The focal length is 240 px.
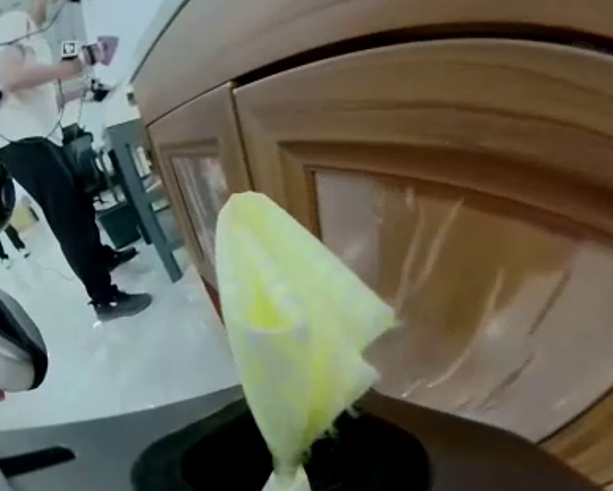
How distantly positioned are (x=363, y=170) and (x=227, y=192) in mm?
143

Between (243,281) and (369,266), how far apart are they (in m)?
0.073

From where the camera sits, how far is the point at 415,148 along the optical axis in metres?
0.079

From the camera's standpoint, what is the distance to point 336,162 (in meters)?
0.109

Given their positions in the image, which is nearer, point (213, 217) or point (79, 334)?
point (213, 217)

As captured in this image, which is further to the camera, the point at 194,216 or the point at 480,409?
the point at 194,216

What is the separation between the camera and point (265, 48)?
0.100m

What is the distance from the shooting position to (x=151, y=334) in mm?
795

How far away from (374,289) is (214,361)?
0.737 m

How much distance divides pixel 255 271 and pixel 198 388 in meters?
0.742

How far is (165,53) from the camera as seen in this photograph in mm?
167

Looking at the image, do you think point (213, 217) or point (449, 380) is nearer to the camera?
point (449, 380)

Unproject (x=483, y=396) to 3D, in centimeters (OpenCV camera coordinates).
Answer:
(9.9, 8.1, 10.0)

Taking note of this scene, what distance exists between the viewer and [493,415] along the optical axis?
0.098 metres

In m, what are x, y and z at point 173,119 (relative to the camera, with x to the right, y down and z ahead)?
(-0.139, -0.136, 0.218)

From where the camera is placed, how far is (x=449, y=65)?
0.057m

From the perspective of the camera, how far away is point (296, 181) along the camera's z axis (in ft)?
0.439
